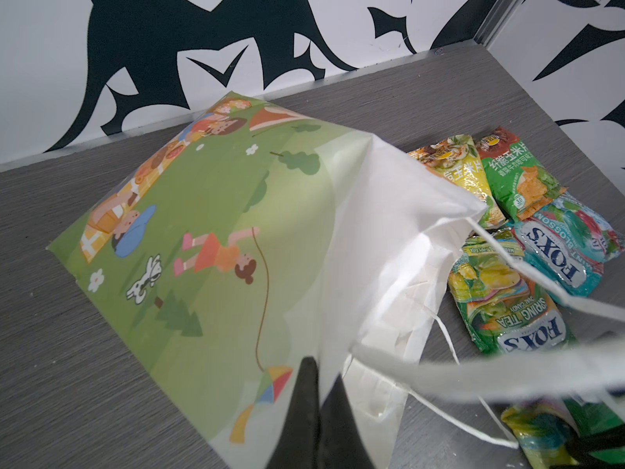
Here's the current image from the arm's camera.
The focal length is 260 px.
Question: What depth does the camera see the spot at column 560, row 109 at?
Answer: About 0.526 meters

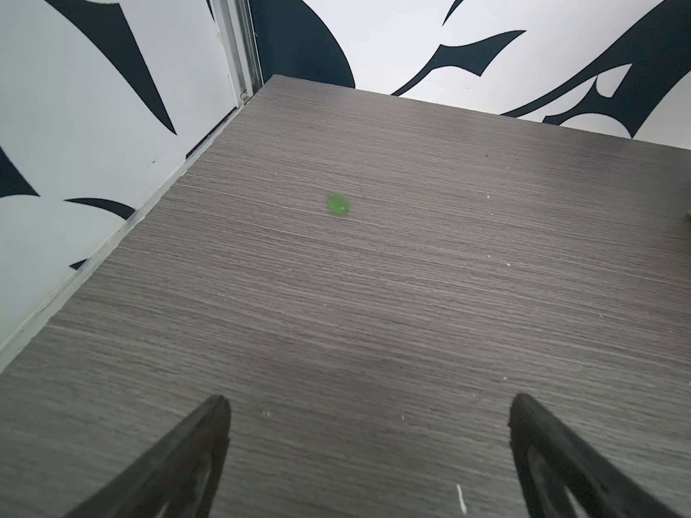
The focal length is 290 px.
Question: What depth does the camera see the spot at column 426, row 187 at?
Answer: About 0.269 meters

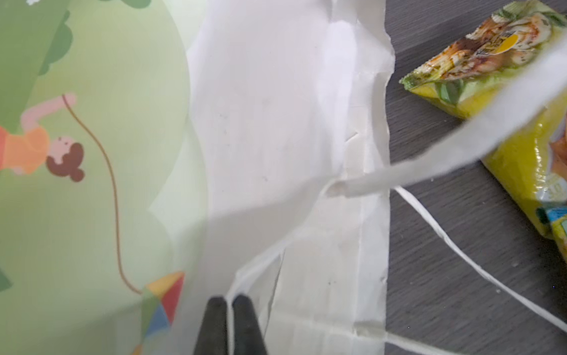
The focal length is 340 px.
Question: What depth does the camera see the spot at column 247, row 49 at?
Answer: About 0.112 meters

